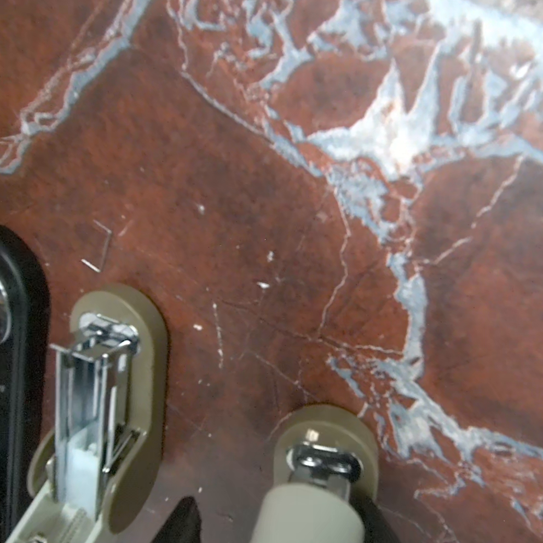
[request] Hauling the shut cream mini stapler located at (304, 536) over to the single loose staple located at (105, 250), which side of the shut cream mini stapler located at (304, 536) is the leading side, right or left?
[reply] left
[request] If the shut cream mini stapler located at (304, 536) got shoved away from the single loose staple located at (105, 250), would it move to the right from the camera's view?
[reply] yes
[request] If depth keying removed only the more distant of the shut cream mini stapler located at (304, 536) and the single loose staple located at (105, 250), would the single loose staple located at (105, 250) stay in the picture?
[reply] no
